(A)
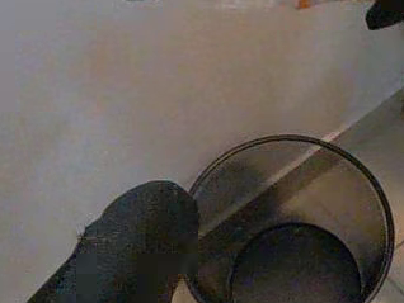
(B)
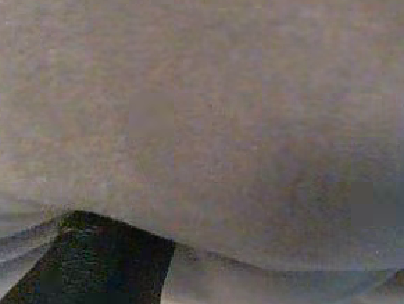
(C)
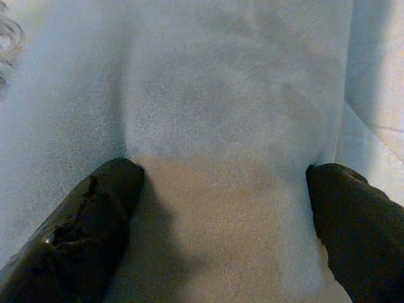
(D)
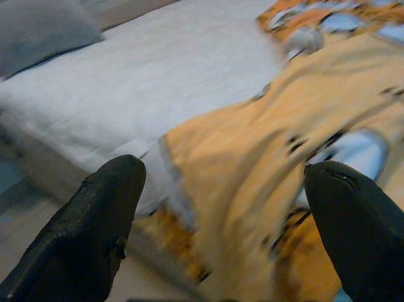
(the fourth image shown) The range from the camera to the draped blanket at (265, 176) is 305 millimetres.
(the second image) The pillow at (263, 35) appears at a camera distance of 60 millimetres.
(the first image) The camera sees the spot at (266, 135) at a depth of 736 millimetres.
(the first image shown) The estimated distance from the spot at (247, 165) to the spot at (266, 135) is 51 millimetres.
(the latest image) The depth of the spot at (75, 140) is 582 millimetres.
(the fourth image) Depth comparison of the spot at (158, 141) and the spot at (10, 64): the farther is the spot at (10, 64).
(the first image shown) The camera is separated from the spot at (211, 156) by 680 millimetres.
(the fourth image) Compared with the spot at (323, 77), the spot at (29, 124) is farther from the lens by 329 millimetres.
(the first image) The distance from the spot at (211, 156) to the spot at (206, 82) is 149 millimetres.
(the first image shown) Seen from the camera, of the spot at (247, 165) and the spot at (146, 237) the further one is the spot at (247, 165).
